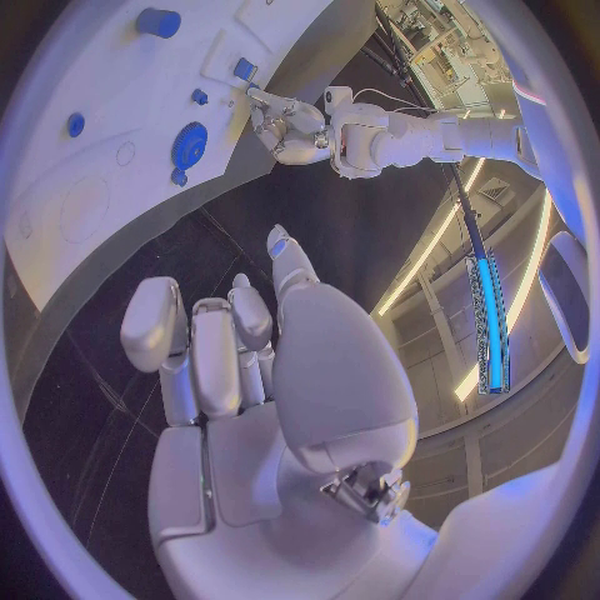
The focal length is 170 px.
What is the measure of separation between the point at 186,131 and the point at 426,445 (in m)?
2.115

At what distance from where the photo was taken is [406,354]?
246.2 cm

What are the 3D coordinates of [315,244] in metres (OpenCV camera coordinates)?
(0.139, -0.296, 1.090)

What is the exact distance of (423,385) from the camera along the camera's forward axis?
6.584ft

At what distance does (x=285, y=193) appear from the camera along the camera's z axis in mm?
938

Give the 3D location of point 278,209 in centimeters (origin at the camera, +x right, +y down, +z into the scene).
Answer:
(-10.2, -44.6, 97.5)

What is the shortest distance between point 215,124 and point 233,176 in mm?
222

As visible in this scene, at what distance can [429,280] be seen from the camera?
98.15 inches

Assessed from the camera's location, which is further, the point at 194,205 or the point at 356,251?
the point at 356,251

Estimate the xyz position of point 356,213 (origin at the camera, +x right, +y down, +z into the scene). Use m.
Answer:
(0.414, -0.464, 1.023)

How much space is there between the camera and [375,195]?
0.979 metres

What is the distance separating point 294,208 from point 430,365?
2740mm

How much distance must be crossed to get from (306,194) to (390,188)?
1.961 feet

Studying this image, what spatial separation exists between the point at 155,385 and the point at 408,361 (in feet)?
10.467

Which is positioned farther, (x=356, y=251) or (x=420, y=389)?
(x=420, y=389)

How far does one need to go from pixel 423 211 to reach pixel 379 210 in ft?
1.424

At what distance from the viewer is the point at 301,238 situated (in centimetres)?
105.5

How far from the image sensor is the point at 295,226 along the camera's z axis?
40.67 inches

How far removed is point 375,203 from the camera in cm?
100.0

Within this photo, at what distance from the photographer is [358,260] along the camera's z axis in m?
1.158

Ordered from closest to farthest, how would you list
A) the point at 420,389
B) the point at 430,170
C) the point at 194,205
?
the point at 194,205 → the point at 430,170 → the point at 420,389

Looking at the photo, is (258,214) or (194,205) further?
(258,214)

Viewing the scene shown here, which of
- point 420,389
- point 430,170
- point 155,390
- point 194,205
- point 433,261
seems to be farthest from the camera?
point 433,261
